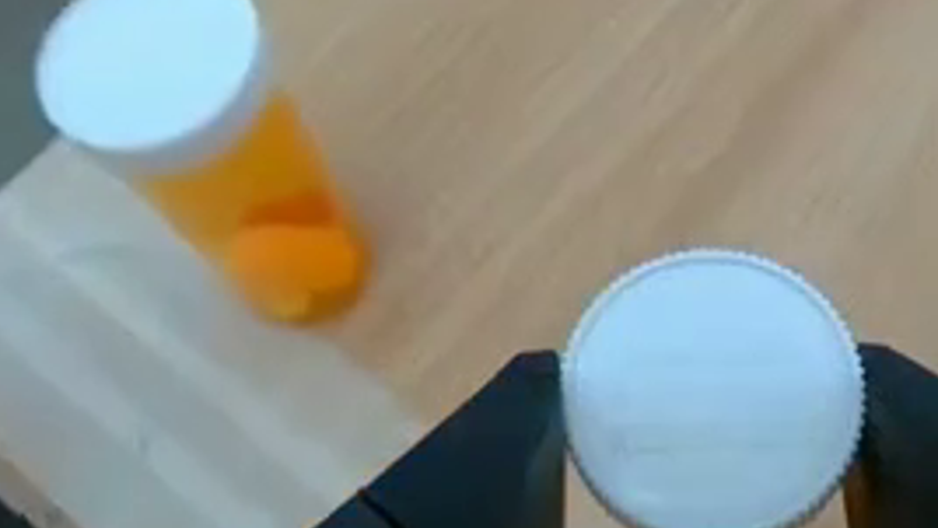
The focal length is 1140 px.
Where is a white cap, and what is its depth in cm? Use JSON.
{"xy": [708, 372], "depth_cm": 10.0}
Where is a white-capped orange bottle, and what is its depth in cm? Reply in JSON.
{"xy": [155, 89], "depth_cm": 13.1}
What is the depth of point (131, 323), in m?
0.187
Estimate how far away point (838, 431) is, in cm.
9.6
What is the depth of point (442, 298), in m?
0.187
